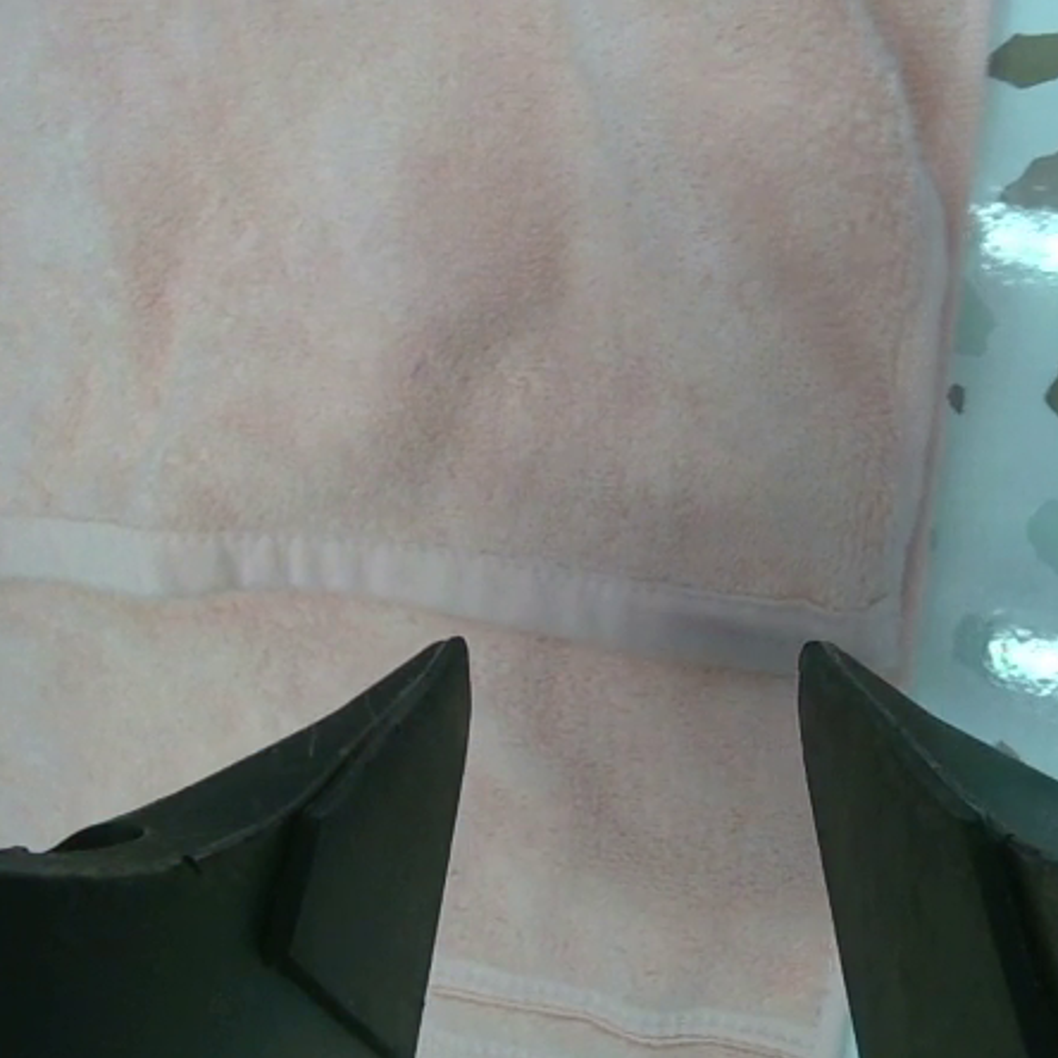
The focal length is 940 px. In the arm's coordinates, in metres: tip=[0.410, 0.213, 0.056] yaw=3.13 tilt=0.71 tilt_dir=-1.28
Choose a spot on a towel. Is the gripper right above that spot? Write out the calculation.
Towel: at (327, 322)
Where the gripper would land: (687, 599)
Gap right in the picture: about -0.077 m
Gap up in the picture: about 0.055 m
Picture right, in the arm's axes = (cos(yaw), sin(yaw)) = (cos(3.13), sin(3.13)) = (-1.000, 0.012)
Picture up, in the arm's axes = (-sin(yaw), cos(yaw)) = (-0.012, -1.000)
Move = gap right * picture right + gap up * picture up = -0.077 * (-1.000, 0.012) + 0.055 * (-0.012, -1.000) = (0.076, -0.056) m
New position = tip + move = (0.410, 0.213) + (0.076, -0.056) = (0.486, 0.157) m
Distance to move = sqrt(0.076^2 + (-0.056)^2) = 0.094 m
Lined up (within 0.02 m)? 0.094 >= 0.02, so no
